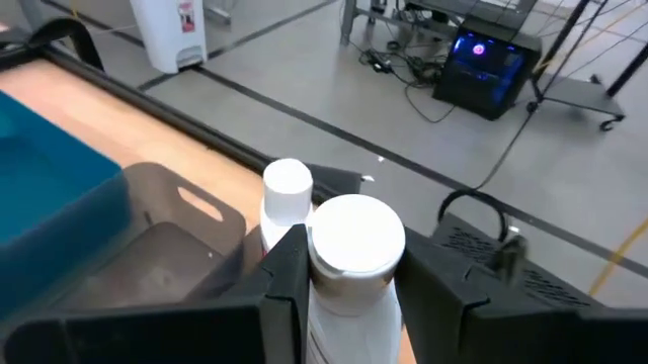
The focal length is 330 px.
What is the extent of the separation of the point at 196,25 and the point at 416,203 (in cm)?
170.4

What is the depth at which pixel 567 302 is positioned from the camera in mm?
676

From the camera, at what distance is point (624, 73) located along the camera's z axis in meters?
2.23

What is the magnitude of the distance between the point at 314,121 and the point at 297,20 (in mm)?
1450

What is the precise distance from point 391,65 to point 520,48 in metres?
0.89

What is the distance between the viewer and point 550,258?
1.44 metres

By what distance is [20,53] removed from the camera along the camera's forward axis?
0.52 m

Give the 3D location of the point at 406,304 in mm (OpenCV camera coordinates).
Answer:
(24, 35, 95)

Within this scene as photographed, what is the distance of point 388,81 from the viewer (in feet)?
7.67

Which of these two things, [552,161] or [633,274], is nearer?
[633,274]

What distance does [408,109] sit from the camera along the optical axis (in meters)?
2.11

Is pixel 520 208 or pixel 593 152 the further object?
pixel 593 152

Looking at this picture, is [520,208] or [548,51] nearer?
[520,208]

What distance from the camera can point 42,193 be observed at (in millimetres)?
370

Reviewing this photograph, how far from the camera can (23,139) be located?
1.368 ft

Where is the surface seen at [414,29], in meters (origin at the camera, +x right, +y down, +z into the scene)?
(0.683, -1.183, 2.499)

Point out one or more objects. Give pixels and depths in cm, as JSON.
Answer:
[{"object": "white bottle", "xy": [354, 253], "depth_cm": 8.6}]

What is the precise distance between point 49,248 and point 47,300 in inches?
2.29
